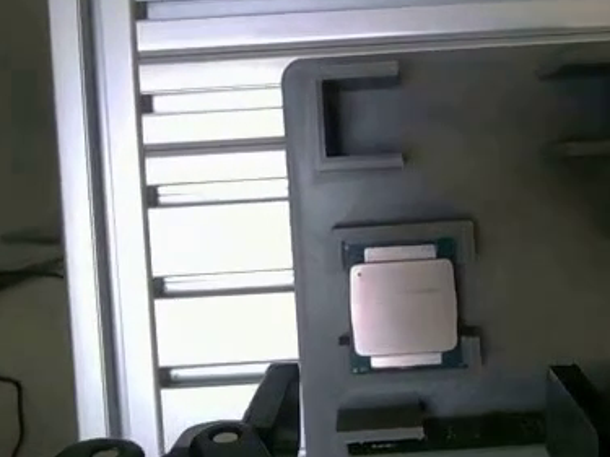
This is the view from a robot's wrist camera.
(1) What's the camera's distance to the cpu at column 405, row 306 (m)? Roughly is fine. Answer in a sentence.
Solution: The camera's distance to the cpu at column 405, row 306 comes out to 0.25 m.
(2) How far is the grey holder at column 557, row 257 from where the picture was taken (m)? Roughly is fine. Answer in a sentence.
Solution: The depth of the grey holder at column 557, row 257 is 0.26 m.
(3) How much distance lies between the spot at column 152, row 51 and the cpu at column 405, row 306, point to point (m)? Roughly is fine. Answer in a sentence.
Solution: The cpu at column 405, row 306 lies at a distance from the spot at column 152, row 51 of about 0.15 m.
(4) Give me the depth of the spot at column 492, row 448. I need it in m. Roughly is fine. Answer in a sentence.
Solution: Measured from the camera, the spot at column 492, row 448 is 0.24 m away.
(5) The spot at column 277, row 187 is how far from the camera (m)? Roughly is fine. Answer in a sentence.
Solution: From the lens, the spot at column 277, row 187 is about 0.28 m away.
